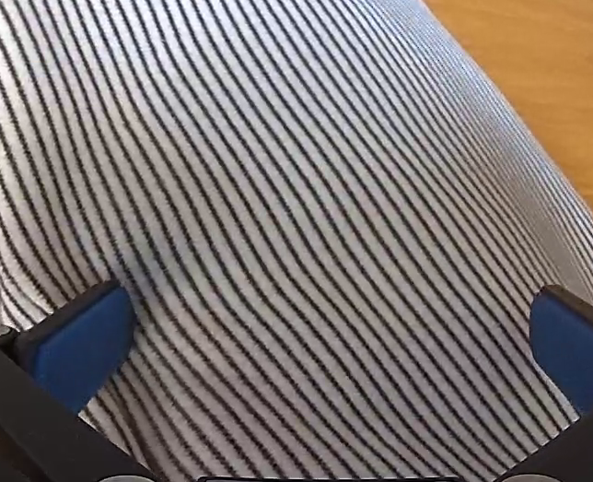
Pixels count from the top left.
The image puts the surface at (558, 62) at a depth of 33.4 centimeters.
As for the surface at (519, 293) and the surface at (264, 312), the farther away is the surface at (519, 293).
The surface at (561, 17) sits 37.0 centimeters from the camera.
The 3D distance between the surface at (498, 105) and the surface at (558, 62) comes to 14.2 centimeters.
